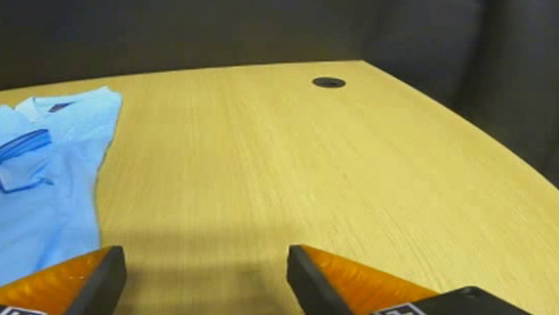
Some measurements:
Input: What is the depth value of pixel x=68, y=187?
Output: Roughly 23.2 cm
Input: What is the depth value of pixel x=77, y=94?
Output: Roughly 42.8 cm
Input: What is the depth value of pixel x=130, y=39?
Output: Roughly 49.0 cm
